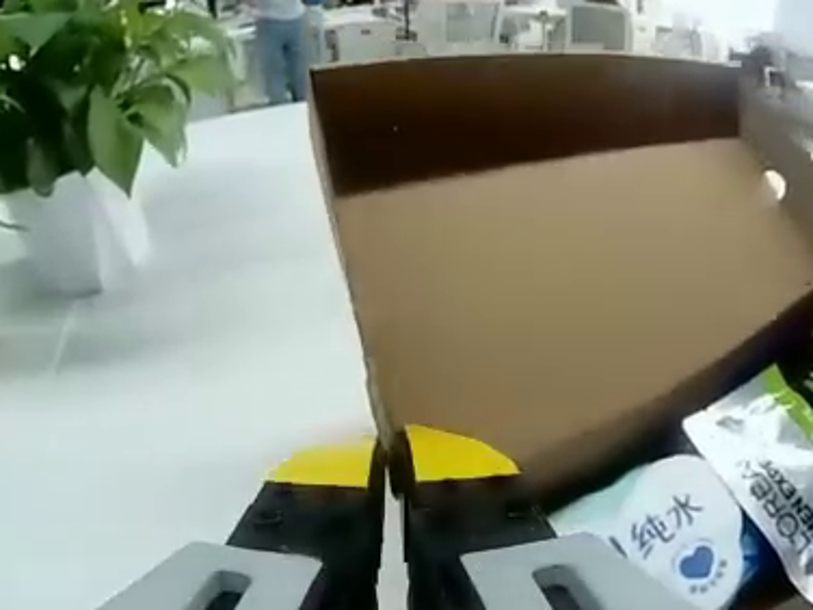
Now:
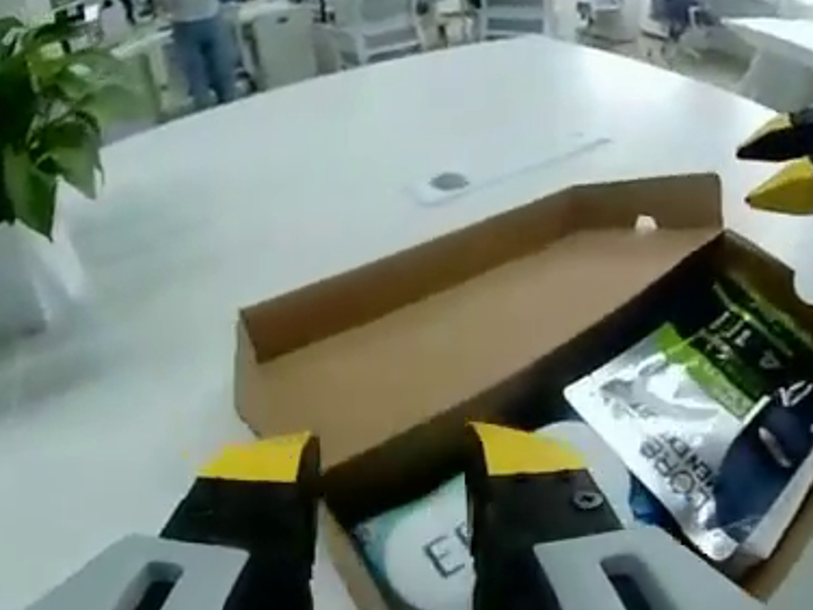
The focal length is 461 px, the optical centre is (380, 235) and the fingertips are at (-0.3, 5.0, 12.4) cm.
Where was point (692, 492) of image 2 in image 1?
[796, 534]
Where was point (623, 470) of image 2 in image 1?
[735, 508]
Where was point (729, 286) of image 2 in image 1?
out of view
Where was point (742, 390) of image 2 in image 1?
out of view
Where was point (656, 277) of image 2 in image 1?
[771, 317]
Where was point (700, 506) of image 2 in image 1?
[802, 549]
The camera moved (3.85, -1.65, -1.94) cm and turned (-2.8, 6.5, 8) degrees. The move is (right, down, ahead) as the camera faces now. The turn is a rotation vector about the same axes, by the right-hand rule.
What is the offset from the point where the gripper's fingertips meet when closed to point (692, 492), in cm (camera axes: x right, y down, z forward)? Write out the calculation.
Same point in image 1: (796, 534)
Lens distortion: too large to triangulate
Depth: about 13.8 cm
Right of the camera: about 13.2 cm
Down from the camera: about 10.9 cm
Offset = (right, down, depth) - fingertips = (13.2, 10.9, 13.8) - (-0.3, 5.0, 12.4) = (13.5, 5.9, 1.4) cm
Between the fingers? no
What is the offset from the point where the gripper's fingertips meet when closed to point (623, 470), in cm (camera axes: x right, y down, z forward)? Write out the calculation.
Same point in image 1: (735, 508)
Lens distortion: too large to triangulate
Depth: about 15.9 cm
Right of the camera: about 10.5 cm
Down from the camera: about 10.1 cm
Offset = (right, down, depth) - fingertips = (10.5, 10.1, 15.9) - (-0.3, 5.0, 12.4) = (10.8, 5.1, 3.5) cm
Between the fingers? no
